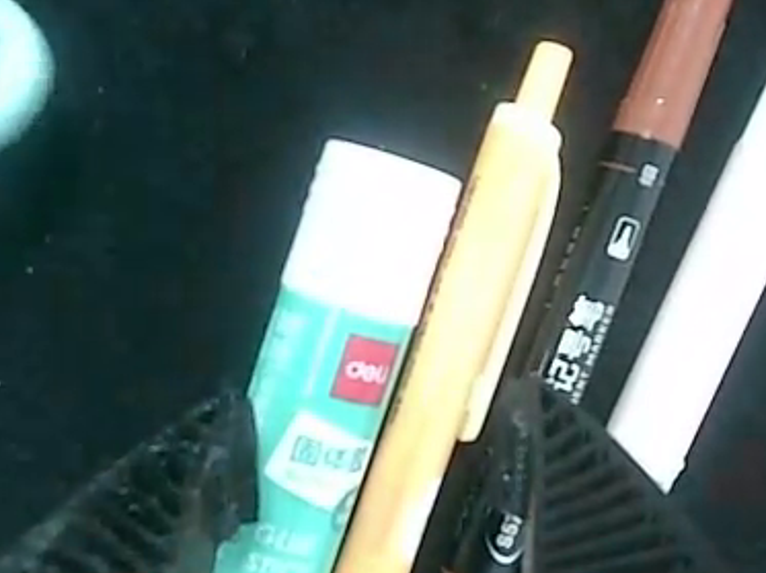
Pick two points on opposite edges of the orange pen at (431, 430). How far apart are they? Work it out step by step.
Real span ≈ 1.1 cm
Edge pixels: (387, 414), (456, 440)
Apparent span = √((456 - 387)² + (440 - 414)²) = 74 px
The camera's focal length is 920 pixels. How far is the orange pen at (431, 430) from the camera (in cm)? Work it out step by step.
Depth = focal length · real span / apparent span = 920 · 1.1 / 74 = 13.7 cm
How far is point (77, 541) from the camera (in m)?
0.10
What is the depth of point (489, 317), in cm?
13.0
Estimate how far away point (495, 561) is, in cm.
13.5
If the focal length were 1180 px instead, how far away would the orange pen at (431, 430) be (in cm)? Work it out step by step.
Depth = focal length · real span / apparent span = 1180 · 1.1 / 74 = 17.5 cm
